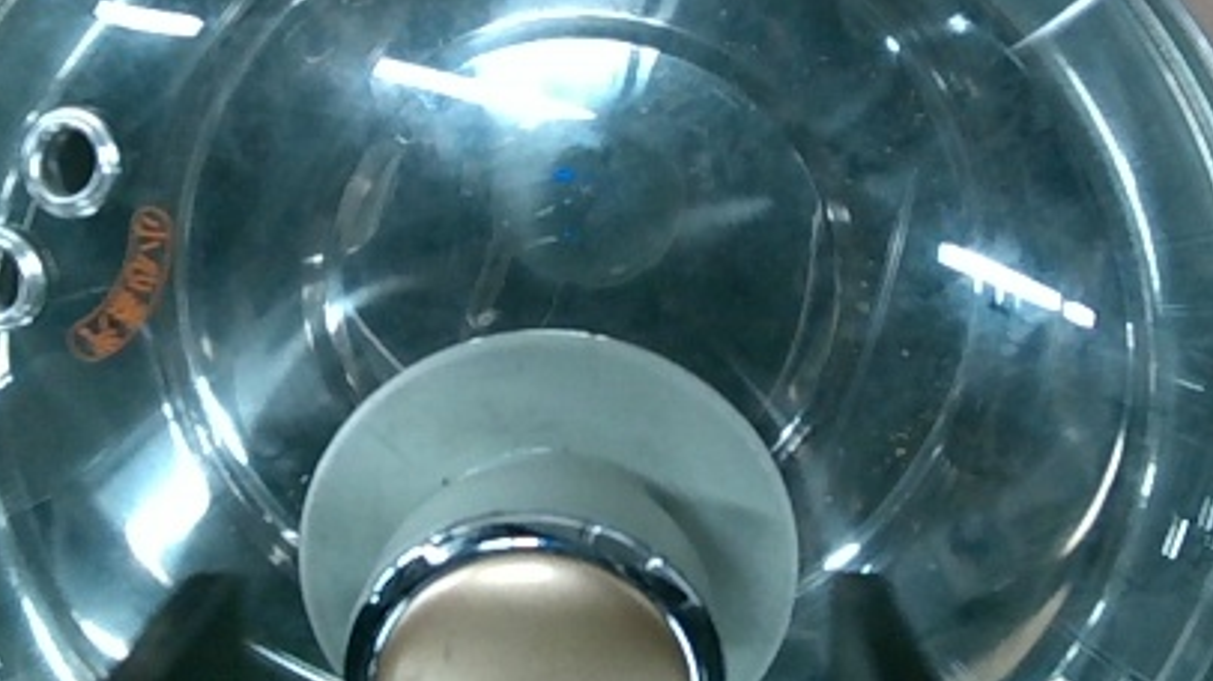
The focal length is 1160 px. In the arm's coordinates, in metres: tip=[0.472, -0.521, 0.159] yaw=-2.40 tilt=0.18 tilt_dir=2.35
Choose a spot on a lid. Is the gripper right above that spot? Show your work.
Lid: at (649, 28)
Spot straight below the gripper: (537, 611)
Gap right in the image ≈ 0.018 m
Gap up in the image ≈ 0.079 m
Image right, in the arm's axes = (cos(yaw), sin(yaw)) = (cos(-2.40), sin(-2.40)) = (-0.737, -0.675)
Image up, in the arm's axes = (-sin(yaw), cos(yaw)) = (0.675, -0.737)
Move = gap right * image right + gap up * image up = 0.018 * (-0.737, -0.675) + 0.079 * (0.675, -0.737) = (0.040, -0.070) m
Goal = tip + move = (0.472, -0.521) + (0.040, -0.070) = (0.512, -0.591) m
Length of the move = sqrt(0.040^2 + (-0.070)^2) = 0.081 m
Lined up (within 0.02 m)? 0.081 >= 0.02, so no
